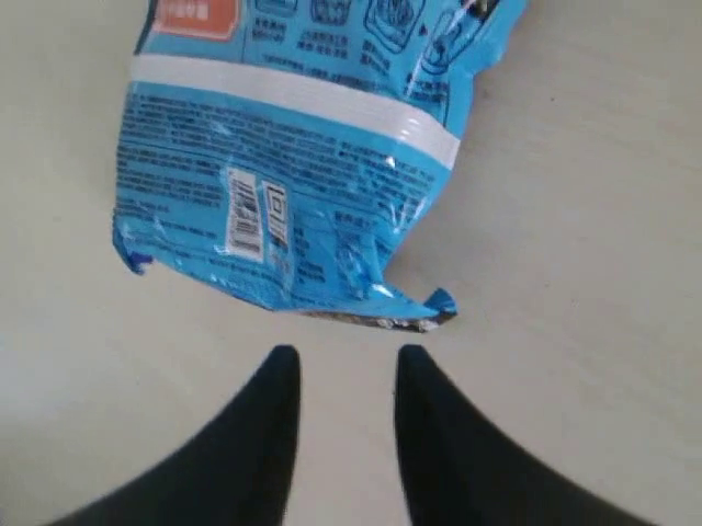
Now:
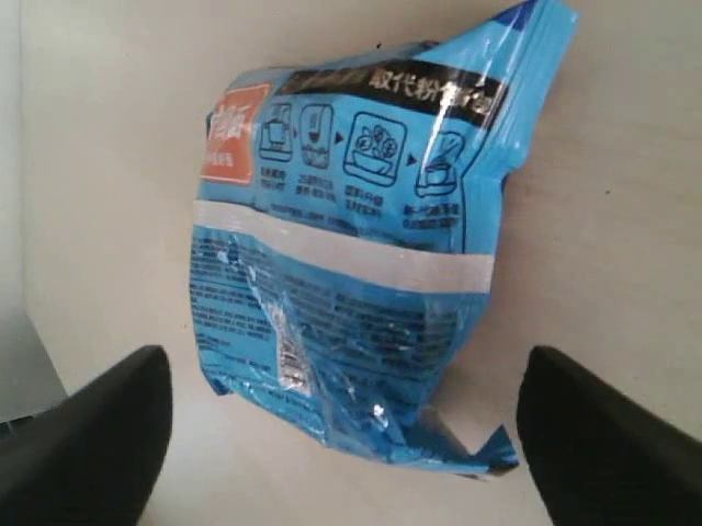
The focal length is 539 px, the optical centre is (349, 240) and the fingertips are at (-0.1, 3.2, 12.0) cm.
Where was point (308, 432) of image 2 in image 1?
[251, 300]
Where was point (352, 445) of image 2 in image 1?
[320, 294]
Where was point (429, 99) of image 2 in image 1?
out of view
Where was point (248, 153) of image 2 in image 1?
[233, 4]
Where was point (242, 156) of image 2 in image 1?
[224, 7]
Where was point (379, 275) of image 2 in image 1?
[386, 129]
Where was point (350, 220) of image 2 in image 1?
[362, 76]
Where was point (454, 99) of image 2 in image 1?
out of view
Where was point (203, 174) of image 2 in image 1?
[158, 27]
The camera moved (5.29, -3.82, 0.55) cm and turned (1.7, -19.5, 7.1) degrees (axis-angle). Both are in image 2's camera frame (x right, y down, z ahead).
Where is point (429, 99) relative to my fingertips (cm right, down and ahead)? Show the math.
Match in image 1: out of view, so can't triangulate
Depth by eye ≈ 12.8 cm
Right of the camera = (x − centre x) × depth ÷ focal length = (429 − 349) × 12.8 ÷ 539 = 1.9 cm
Down from the camera = (y − centre y) × depth ÷ focal length = (99 − 240) × 12.8 ÷ 539 = -3.3 cm
Offset = (right, down, depth) − fingertips = (1.9, -3.3, 12.8) − (-0.1, 3.2, 12.0) = (2.0, -6.5, 0.8) cm
Between the fingers? no
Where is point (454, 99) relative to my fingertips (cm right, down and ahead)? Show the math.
Match in image 1: out of view, so can't triangulate
Depth by eye ≈ 12.7 cm
Right of the camera = (x − centre x) × depth ÷ focal length = (454 − 349) × 12.7 ÷ 539 = 2.5 cm
Down from the camera = (y − centre y) × depth ÷ focal length = (99 − 240) × 12.7 ÷ 539 = -3.3 cm
Offset = (right, down, depth) − fingertips = (2.5, -3.3, 12.7) − (-0.1, 3.2, 12.0) = (2.6, -6.5, 0.7) cm
Between the fingers? no
